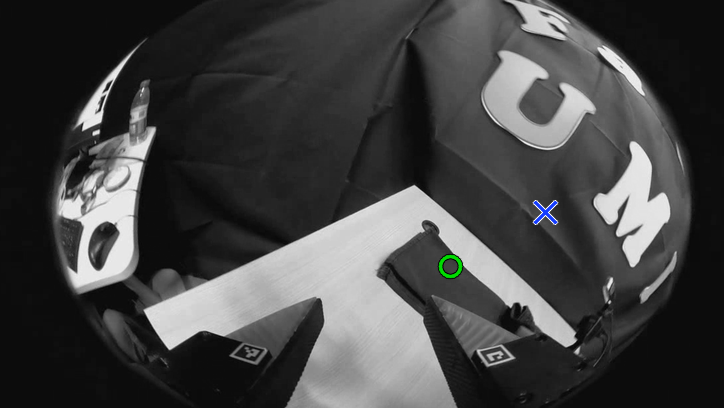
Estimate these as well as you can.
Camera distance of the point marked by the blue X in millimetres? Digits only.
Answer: 453
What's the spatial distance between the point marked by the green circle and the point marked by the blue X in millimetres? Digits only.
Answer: 357
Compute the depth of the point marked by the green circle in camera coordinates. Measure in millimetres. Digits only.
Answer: 471
